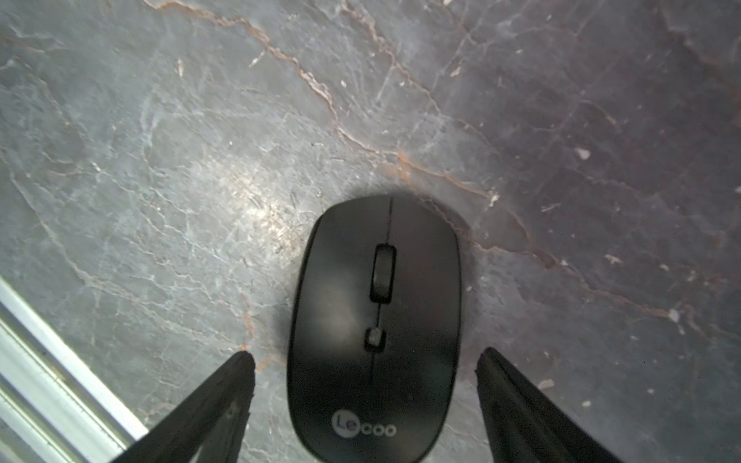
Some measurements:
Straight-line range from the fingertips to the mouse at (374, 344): 19 millimeters.
